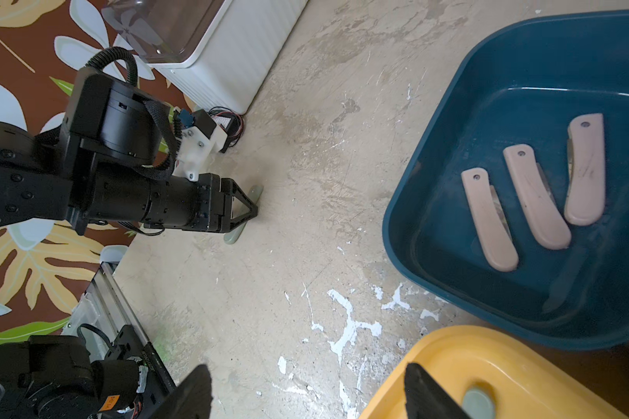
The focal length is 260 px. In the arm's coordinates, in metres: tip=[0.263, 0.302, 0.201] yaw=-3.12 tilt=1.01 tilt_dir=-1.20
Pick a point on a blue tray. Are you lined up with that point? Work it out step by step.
Blue tray: at (581, 297)
Where the gripper would land, going straight down: (385, 374)
Offset right in the image ≈ 0.142 m
Offset up in the image ≈ 0.051 m
Image right, in the arm's axes = (cos(yaw), sin(yaw)) = (cos(-3.12), sin(-3.12)) = (-1.000, -0.022)
Image up, in the arm's axes = (-sin(yaw), cos(yaw)) = (0.022, -1.000)
Move = offset right · image right + offset up · image up = 0.142 · (-1.000, -0.022) + 0.051 · (0.022, -1.000) = (-0.141, -0.054) m
New position = tip + move = (0.263, 0.302) + (-0.141, -0.054) = (0.122, 0.248) m
Length of the move = √((-0.141)² + (-0.054)²) = 0.151 m
Lined up (within 0.02 m)? 0.151 ≥ 0.02, so no
